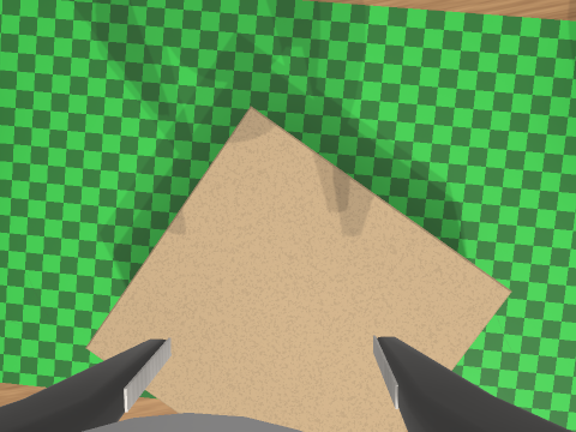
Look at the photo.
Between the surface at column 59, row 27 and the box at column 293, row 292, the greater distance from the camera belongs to the surface at column 59, row 27.
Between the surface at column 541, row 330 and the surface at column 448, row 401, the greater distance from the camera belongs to the surface at column 541, row 330.
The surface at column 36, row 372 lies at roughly 26 cm from the camera.
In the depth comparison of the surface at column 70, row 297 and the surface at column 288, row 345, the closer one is the surface at column 288, row 345.
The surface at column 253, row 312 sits 19 cm from the camera.
